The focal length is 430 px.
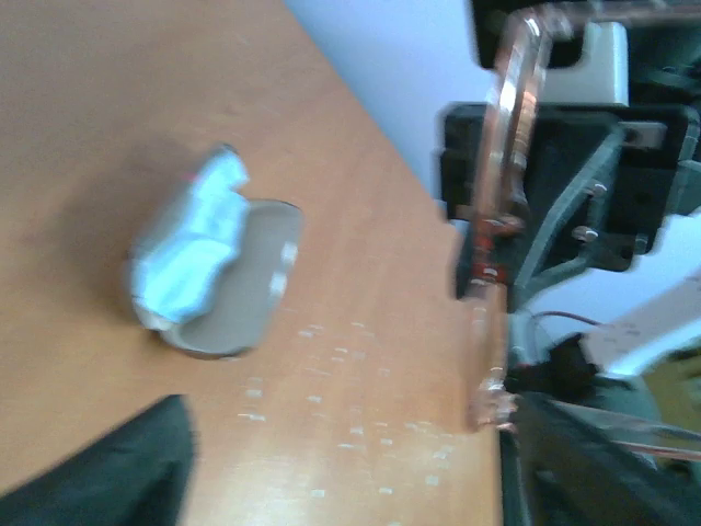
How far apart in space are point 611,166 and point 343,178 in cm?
41.0

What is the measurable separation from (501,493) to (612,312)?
1.798 ft

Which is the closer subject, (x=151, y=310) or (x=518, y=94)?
(x=518, y=94)

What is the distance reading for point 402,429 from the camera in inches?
16.28

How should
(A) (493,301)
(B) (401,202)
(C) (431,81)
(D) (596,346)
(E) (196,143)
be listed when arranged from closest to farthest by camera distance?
(A) (493,301) < (E) (196,143) < (D) (596,346) < (B) (401,202) < (C) (431,81)

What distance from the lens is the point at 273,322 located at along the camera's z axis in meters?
0.35

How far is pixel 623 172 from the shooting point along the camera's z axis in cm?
17.8

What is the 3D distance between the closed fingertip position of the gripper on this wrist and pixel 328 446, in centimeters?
26.0

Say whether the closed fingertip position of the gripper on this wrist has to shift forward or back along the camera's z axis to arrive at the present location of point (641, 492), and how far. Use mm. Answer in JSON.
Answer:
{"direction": "back", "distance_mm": 39}

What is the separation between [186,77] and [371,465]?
38.8cm

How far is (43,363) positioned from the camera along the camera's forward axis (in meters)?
0.21

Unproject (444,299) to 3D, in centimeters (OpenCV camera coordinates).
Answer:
(14.4, 5.2, 63.4)

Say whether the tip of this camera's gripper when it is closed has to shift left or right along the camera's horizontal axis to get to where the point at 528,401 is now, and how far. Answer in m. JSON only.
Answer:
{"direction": "right", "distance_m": 0.037}

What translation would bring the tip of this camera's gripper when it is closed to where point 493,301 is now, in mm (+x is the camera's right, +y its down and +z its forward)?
(51, -21, 58)

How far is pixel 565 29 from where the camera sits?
149 millimetres

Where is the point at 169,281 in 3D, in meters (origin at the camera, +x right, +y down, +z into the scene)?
(-0.111, 0.010, 0.268)

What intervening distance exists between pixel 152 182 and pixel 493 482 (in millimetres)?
486

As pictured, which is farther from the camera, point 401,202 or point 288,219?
point 401,202

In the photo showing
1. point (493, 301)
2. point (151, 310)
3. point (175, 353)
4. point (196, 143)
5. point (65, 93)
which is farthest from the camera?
point (196, 143)

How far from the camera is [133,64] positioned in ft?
1.16

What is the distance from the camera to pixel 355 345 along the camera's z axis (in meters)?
0.42

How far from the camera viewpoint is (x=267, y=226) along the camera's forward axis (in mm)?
344

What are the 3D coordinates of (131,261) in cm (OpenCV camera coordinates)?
(-11.4, -0.2, 22.6)

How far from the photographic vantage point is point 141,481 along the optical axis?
3.01 inches

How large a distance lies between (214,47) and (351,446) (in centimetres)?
42.5

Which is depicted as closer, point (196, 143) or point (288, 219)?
point (288, 219)

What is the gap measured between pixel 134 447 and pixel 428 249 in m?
0.63
